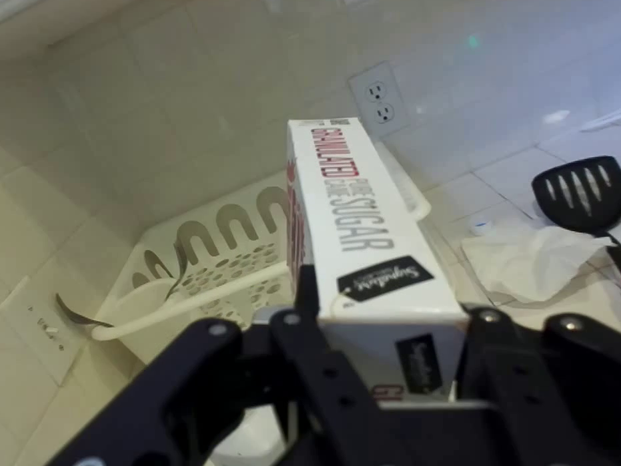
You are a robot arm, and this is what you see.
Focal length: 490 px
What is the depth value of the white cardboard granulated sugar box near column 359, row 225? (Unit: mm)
167

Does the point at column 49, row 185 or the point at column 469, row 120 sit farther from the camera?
point at column 469, row 120

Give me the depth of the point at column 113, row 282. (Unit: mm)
748

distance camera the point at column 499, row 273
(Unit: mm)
598

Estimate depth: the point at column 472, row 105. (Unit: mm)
887

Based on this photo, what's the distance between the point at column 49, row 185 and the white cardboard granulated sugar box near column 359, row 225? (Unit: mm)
659

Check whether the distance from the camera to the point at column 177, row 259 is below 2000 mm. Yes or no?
yes

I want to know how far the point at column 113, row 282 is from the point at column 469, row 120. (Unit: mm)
671

